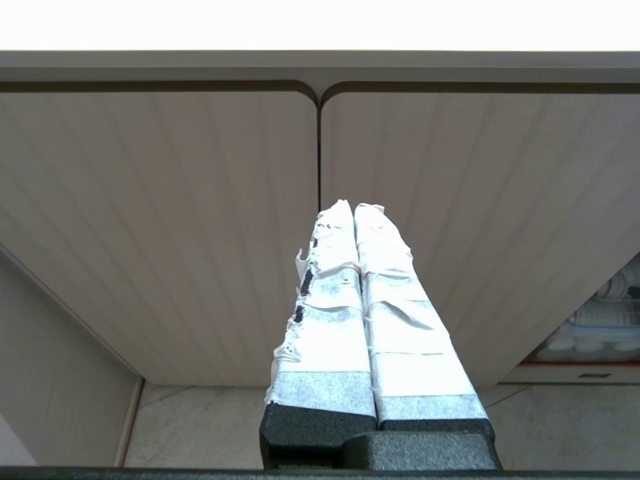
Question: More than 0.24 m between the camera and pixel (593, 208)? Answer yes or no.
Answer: yes

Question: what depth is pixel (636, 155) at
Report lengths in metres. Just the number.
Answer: 0.424

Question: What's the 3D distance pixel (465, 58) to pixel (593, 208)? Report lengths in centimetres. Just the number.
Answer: 26.4

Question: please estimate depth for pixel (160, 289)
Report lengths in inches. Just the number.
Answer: 25.9

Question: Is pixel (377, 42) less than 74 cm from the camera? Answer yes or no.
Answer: yes

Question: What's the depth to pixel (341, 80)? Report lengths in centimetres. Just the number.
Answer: 37.3

